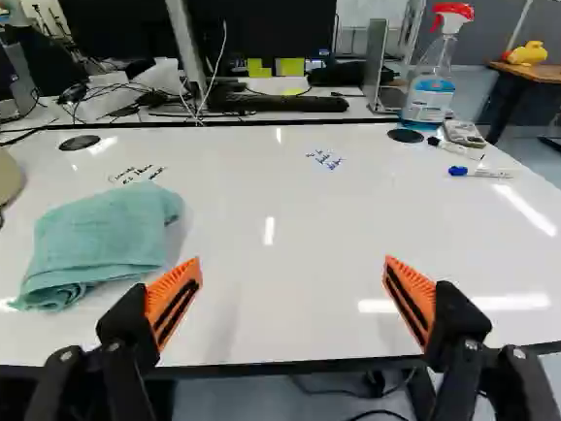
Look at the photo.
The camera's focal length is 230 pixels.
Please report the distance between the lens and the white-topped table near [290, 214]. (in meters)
0.357
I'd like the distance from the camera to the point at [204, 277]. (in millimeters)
273
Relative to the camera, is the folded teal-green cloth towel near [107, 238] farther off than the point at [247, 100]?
No
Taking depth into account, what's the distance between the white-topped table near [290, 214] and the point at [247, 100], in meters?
0.512
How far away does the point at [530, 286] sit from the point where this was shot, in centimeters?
24.8
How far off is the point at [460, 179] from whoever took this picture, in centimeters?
42.0
